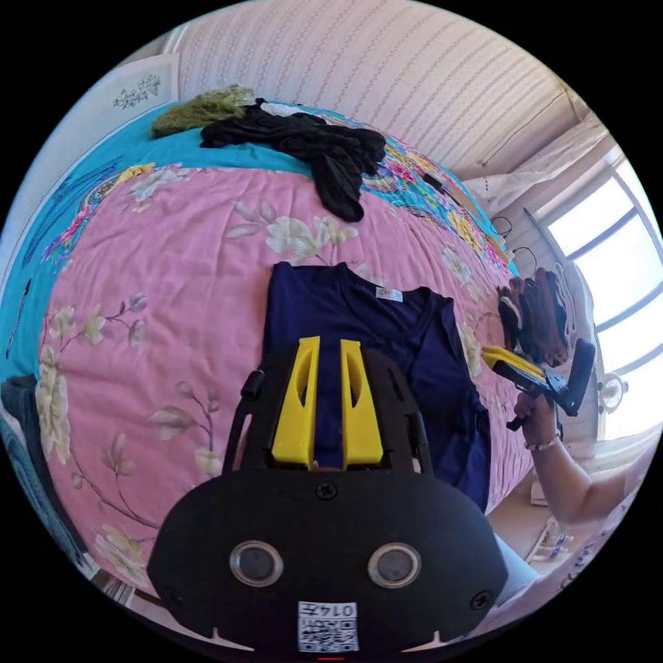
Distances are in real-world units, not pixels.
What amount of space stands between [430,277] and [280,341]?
37.4 centimetres

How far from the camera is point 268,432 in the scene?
0.066m

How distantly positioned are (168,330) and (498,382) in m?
0.731

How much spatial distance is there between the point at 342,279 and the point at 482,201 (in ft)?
6.717

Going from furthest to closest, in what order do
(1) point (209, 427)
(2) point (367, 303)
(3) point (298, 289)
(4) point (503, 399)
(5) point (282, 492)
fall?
(4) point (503, 399) → (2) point (367, 303) → (3) point (298, 289) → (1) point (209, 427) → (5) point (282, 492)

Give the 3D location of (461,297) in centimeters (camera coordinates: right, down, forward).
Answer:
(34.1, -11.0, 44.9)

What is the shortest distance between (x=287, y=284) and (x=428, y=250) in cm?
40.1

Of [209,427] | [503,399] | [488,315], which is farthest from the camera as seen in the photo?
[488,315]

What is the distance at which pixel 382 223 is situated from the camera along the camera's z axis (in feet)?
1.356

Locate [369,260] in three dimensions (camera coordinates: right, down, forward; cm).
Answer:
(6.7, -15.1, 35.5)

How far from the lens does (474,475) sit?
28.6cm

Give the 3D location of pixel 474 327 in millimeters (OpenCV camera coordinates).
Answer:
(375, -28, 439)

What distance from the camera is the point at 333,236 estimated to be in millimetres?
338

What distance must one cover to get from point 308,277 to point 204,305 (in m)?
0.156

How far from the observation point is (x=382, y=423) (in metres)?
0.071

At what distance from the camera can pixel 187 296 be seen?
0.694ft

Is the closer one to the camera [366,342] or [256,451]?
[256,451]

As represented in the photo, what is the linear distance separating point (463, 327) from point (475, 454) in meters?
0.302

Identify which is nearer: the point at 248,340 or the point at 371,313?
the point at 248,340

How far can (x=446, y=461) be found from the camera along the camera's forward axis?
280mm

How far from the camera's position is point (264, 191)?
0.312 metres

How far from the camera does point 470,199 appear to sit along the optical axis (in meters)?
1.033
